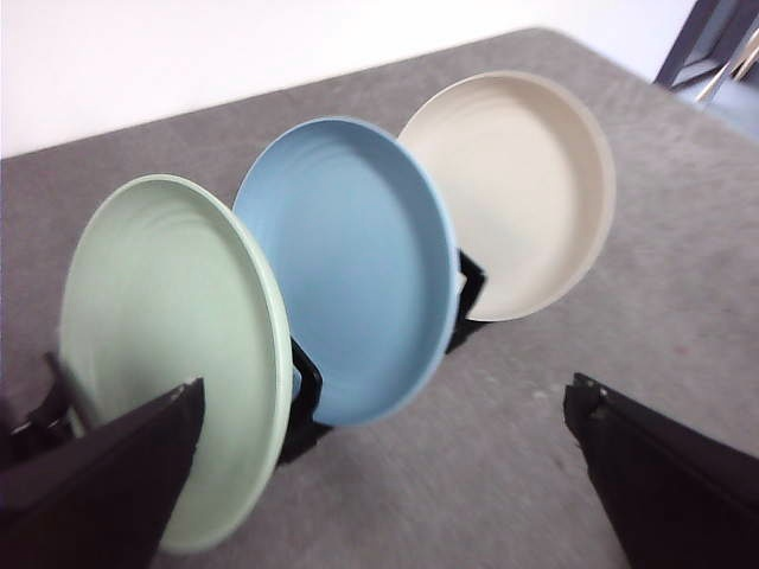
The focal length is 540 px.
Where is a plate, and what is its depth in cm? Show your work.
Location: (515, 153)
Edge pixels: (477, 75), (563, 294)
Size in pixels = sqrt((563 - 477)^2 + (294 - 75)^2) = 235 px
Real size ≈ 20.3 cm
Distance = focal length * real size / size in pixels = 540 * 20.3 / 235 = 46.6 cm
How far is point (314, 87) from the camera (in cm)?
72.9
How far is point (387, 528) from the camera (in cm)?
36.2
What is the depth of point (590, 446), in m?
0.123
